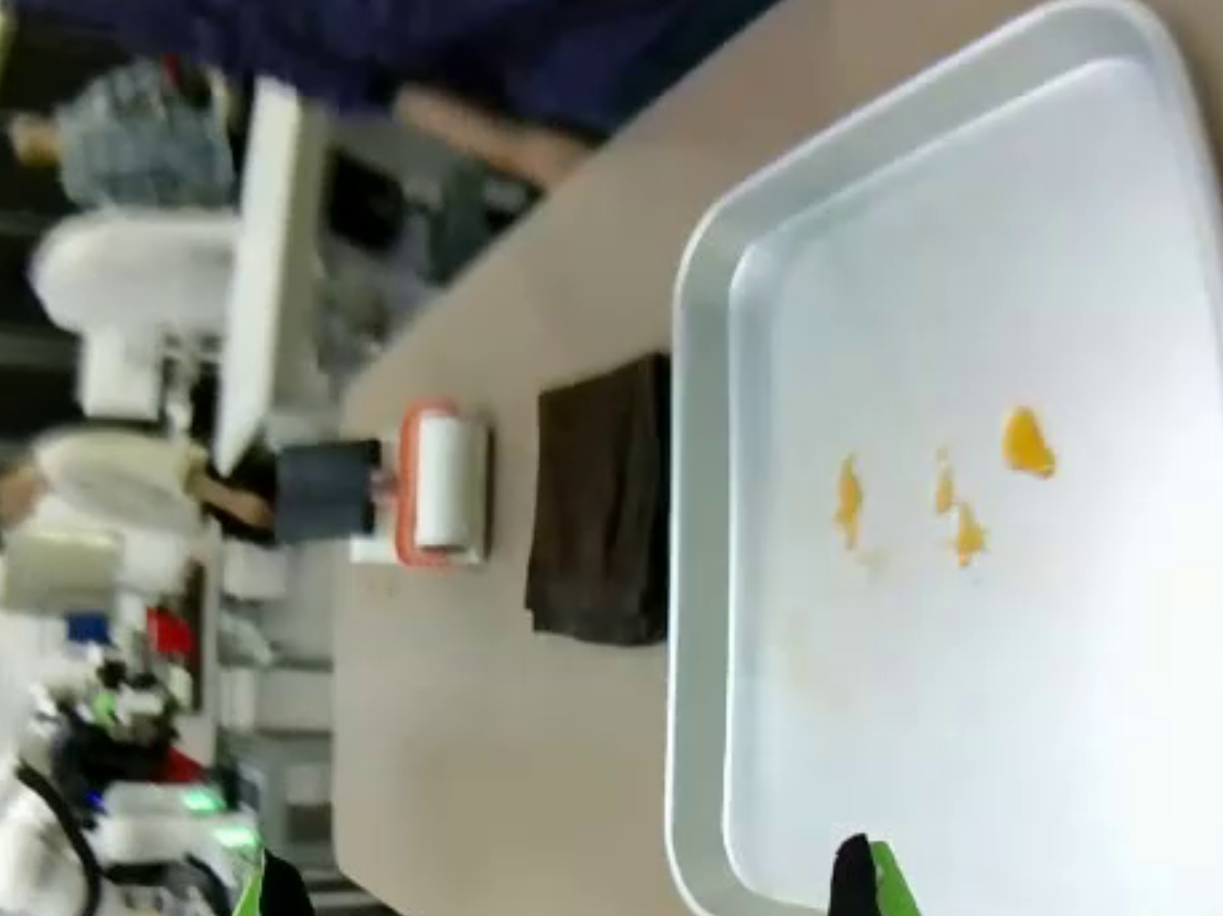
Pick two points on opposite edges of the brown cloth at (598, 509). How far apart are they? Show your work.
Physical size ≈ 16.7 cm
Opposite edges: (595, 642), (602, 375)
Size in the image = sqrt((602 - 595)^2 + (642 - 375)^2) = 267 px
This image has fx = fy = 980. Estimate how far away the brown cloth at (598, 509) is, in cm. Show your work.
Depth = focal length * physical size / size in the image = 980 * 16.7 / 267 = 61.3 cm
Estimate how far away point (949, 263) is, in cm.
36.3
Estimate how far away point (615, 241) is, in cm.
62.0
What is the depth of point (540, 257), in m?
0.718
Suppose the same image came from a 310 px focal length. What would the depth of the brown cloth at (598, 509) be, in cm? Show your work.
Depth = focal length * physical size / size in the image = 310 * 16.7 / 267 = 19.4 cm
